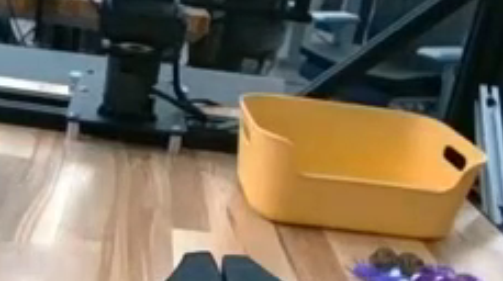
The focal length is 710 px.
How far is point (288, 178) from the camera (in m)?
0.595
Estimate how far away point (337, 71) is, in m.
0.753
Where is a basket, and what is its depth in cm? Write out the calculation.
Position in the image: (323, 187)
Edge pixels: (238, 153), (474, 181)
Size in the image = √((474 - 238)² + (181 - 153)²) = 238 px
Actual size ≈ 20.1 cm
Depth = focal length × actual size / size in the image = 710 × 20.1 / 238 = 60.0 cm
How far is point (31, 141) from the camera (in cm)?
72.4
